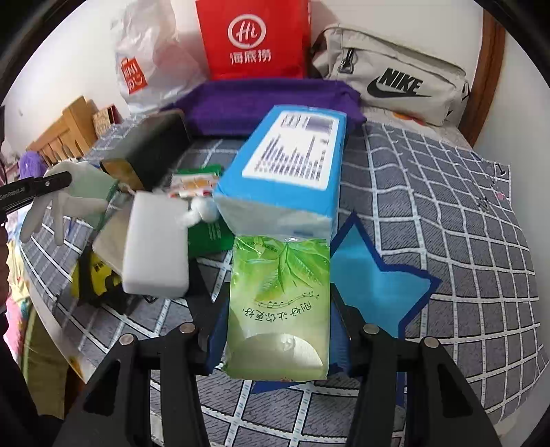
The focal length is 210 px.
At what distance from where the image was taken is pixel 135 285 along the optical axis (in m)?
0.117

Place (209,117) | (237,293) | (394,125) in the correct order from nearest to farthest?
(237,293)
(209,117)
(394,125)

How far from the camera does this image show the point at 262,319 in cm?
9.1

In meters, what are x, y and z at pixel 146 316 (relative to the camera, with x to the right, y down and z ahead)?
(-0.117, 0.073, 0.149)

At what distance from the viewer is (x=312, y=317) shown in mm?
92

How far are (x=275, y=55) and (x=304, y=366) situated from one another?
495mm

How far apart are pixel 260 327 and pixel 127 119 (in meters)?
0.616

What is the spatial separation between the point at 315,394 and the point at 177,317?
12.2cm

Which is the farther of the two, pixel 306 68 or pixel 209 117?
pixel 306 68

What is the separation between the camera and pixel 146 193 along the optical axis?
0.490 ft

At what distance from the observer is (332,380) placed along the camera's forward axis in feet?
0.384

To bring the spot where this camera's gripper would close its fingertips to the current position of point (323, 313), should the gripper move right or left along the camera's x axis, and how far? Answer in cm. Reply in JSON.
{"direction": "right", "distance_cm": 2.0}

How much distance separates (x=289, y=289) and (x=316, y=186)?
7.7 centimetres

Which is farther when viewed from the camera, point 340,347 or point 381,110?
point 381,110

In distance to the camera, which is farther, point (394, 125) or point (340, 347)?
point (394, 125)

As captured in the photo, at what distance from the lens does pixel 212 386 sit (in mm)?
119

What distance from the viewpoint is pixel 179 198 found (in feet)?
0.564

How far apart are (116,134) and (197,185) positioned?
42.1 cm

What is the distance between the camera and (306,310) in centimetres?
9.4

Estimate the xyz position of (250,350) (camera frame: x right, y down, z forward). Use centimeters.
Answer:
(-1.3, 5.3, 8.5)

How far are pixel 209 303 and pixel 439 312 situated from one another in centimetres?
19.2

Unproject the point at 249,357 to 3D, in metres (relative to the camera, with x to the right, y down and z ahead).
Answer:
(-0.014, 0.056, 0.084)

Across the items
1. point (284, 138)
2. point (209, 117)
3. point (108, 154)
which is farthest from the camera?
point (209, 117)

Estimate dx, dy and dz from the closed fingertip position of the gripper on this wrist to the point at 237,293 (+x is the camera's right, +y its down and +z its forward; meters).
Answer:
(-0.021, -0.008, -0.032)

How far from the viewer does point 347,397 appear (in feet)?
0.353

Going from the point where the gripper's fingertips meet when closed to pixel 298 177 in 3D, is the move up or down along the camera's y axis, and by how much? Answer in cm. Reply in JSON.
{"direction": "up", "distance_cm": 7.7}

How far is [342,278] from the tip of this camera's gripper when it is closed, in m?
0.059
